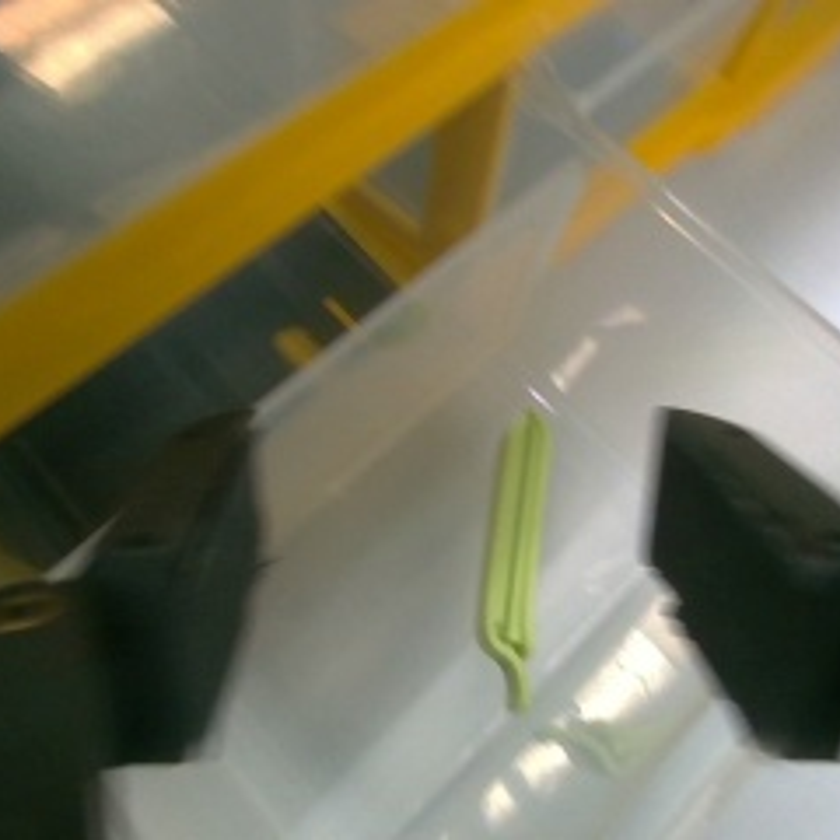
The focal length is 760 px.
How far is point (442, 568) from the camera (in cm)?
20.1
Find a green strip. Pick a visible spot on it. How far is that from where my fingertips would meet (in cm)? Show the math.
Where the fingertips would meet: at (446, 470), depth ~ 11.4 cm
Green strip: at (519, 544), depth ~ 17.4 cm
Forward = object depth - fingertip depth = 17.4 - 11.4 = 6.0 cm
Right of the fingertips ~ 2.2 cm
Down from the fingertips ~ 2.1 cm
Total distance = sqrt(forward**2 + right**2 + down**2) = sqrt(6.0**2 + 2.2**2 + 2.1**2) = 6.7 cm
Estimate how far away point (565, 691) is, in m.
0.191
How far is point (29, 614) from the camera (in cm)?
6.5
